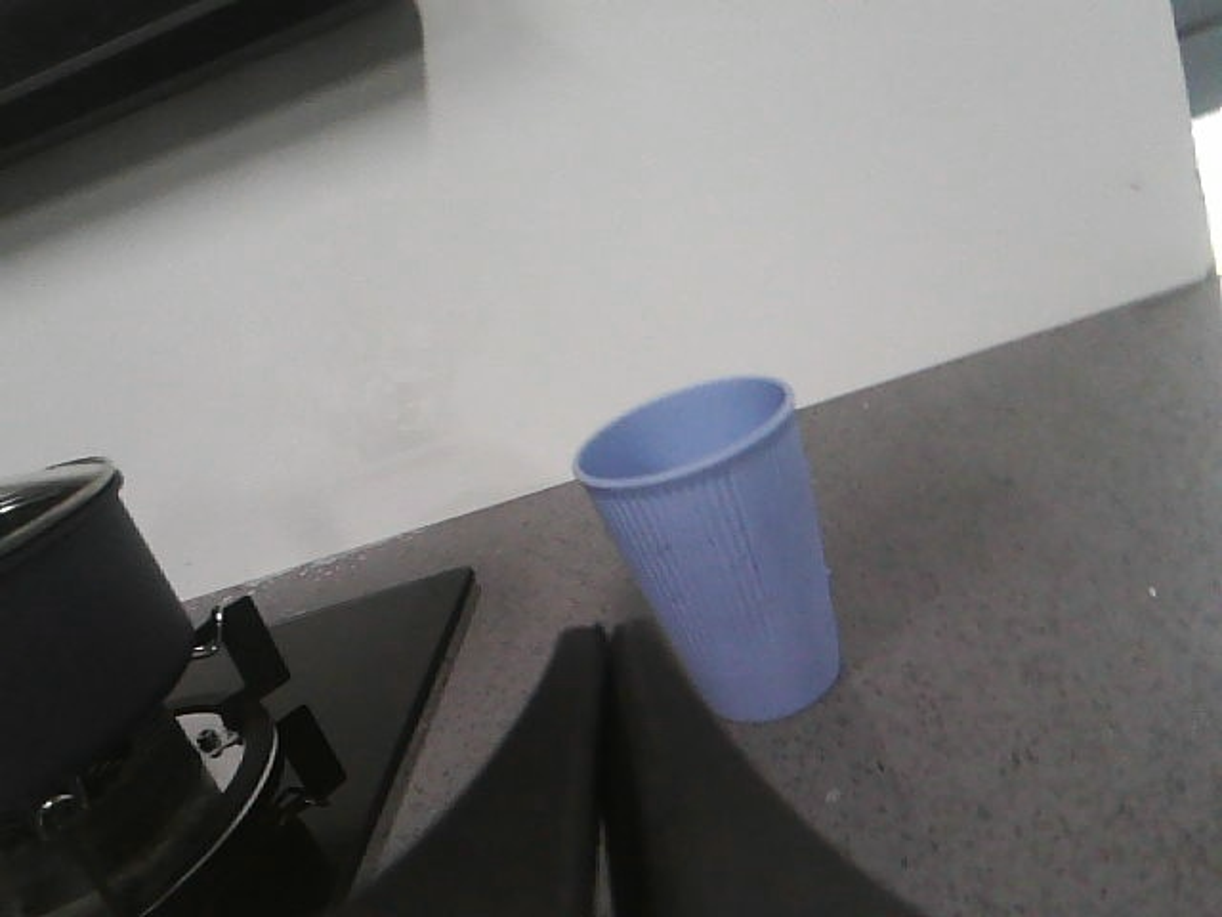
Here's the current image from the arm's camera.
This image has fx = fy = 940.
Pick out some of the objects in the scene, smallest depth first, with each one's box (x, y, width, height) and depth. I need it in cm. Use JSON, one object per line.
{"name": "blue plastic cup", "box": [575, 378, 265, 344], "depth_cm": 29.2}
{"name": "black cooking pot", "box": [0, 458, 193, 358], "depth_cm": 34.9}

